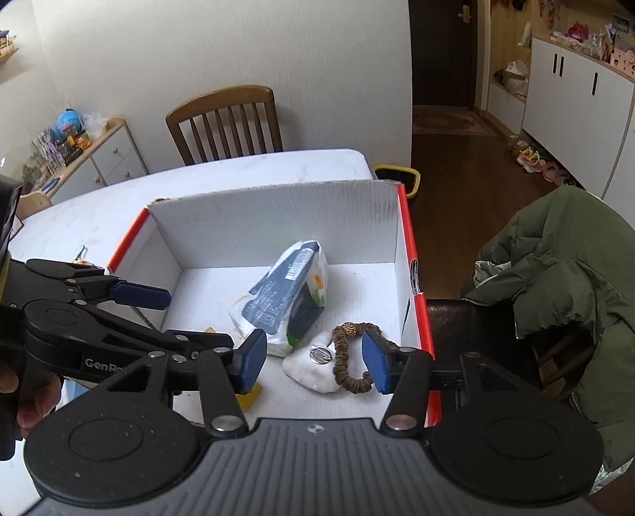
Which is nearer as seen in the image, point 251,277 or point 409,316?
point 409,316

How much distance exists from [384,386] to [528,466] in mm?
62

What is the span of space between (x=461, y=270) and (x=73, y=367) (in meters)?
1.34

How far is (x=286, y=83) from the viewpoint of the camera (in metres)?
1.02

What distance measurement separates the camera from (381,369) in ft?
0.33

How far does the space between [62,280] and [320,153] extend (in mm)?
470

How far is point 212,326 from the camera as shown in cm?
30.4

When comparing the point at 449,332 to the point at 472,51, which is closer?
the point at 449,332

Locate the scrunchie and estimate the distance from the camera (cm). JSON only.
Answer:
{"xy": [351, 357], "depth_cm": 25.6}

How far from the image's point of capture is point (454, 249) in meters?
1.28

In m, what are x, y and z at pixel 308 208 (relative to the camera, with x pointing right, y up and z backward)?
(-0.007, 0.054, -0.285)

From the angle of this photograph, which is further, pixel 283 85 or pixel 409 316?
pixel 283 85

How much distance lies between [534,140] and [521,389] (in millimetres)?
2449

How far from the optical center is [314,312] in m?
0.28

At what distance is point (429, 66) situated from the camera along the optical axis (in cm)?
210.0

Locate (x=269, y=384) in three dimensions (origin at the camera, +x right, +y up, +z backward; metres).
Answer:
(-0.041, -0.108, -0.250)

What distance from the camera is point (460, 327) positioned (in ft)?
1.85

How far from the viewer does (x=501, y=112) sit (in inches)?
77.70
